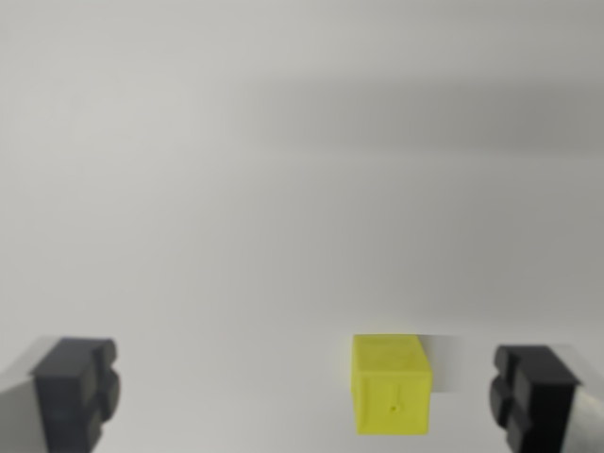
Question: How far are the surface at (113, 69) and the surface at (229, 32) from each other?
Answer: 8.6 cm.

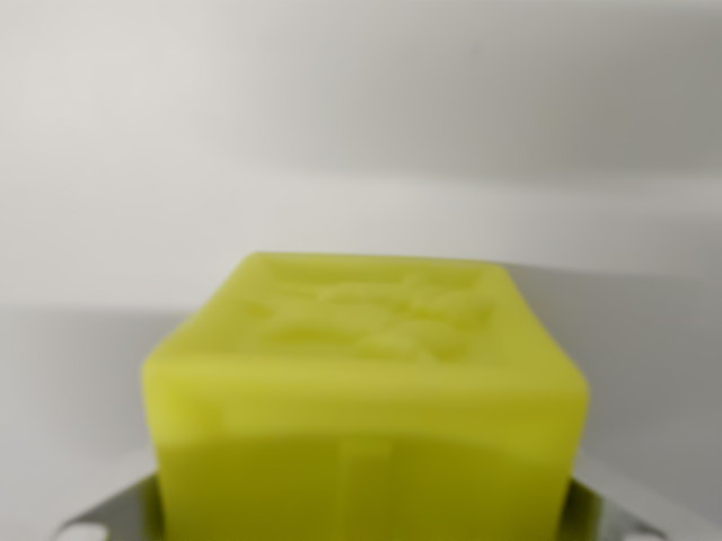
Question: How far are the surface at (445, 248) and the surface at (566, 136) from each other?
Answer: 3.1 cm.

